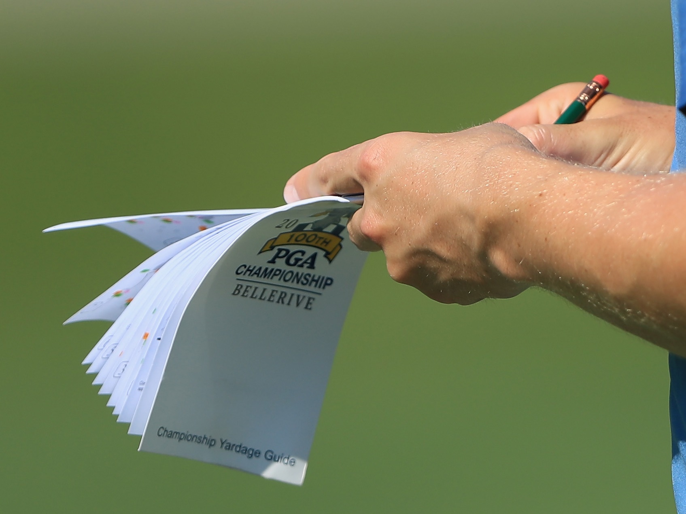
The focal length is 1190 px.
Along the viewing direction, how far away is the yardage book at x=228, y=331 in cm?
Approx. 62.6cm.
